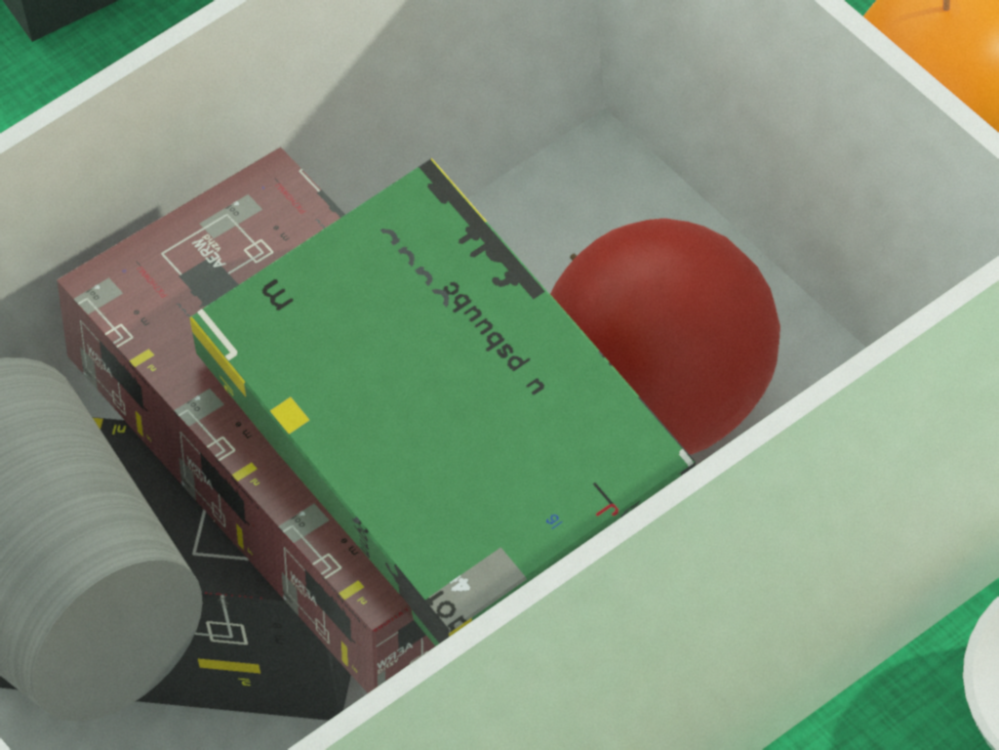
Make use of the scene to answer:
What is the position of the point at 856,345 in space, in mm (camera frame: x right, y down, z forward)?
(128, -11, 1509)

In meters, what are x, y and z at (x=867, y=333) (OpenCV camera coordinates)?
(0.131, -0.015, 1.500)

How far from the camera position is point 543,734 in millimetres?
1310

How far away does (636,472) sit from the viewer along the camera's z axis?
1323 millimetres

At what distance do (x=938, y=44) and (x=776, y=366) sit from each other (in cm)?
13.0

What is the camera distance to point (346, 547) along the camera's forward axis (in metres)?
1.34

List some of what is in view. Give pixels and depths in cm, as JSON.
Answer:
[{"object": "cup", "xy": [80, 559], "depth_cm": 129.0}]

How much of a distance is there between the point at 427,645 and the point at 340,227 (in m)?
0.14

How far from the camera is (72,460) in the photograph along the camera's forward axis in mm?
1317

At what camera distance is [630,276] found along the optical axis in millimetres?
1430

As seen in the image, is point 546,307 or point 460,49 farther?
point 460,49

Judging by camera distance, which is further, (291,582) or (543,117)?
(543,117)

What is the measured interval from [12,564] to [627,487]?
0.19 metres

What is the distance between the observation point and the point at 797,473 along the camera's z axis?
4.290 ft

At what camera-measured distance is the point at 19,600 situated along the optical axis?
1.29 meters

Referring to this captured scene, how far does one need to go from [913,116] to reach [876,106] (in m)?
0.02

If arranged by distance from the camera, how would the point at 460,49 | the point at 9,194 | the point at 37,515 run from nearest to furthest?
the point at 37,515 < the point at 9,194 < the point at 460,49

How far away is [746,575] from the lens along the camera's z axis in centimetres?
132.9
